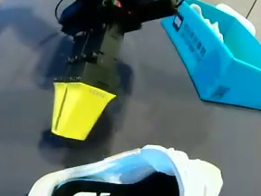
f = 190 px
what depth is the spot at pixel (1, 61) at

The camera sees the spot at pixel (1, 61) at a depth of 37.5 cm.

Calculate the distance from the spot at pixel (160, 109) to the spot at pixel (210, 53).

The segment joining the spot at pixel (160, 109) and the spot at pixel (210, 53) has a length of 18.8 cm.

does the spot at pixel (111, 108) sit further than 20 cm away from the lens

Yep.

If you stretched a string from the spot at pixel (32, 157) straight to the spot at pixel (131, 52), how long would it be?

The real-world distance between the spot at pixel (32, 157) and the spot at pixel (131, 52) is approximately 35.3 cm.

Which sits closer to the camera, the spot at pixel (160, 109) or the spot at pixel (131, 52), in this frame?

Comparing the spot at pixel (160, 109) with the spot at pixel (131, 52), the nearer to the camera is the spot at pixel (160, 109).

